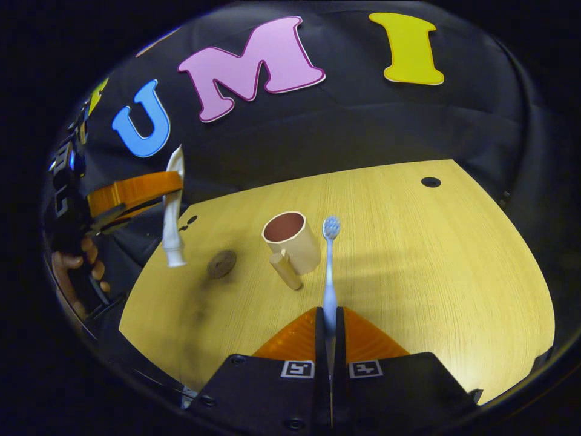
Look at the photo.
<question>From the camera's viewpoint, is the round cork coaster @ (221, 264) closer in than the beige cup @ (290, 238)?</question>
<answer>no</answer>
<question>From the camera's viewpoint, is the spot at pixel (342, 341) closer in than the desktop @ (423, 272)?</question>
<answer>yes</answer>
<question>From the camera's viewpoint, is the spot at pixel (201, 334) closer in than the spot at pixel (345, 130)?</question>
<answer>yes</answer>
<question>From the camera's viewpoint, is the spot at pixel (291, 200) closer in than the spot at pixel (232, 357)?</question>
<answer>no</answer>
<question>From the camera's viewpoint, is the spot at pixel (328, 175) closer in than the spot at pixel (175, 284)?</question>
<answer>no</answer>
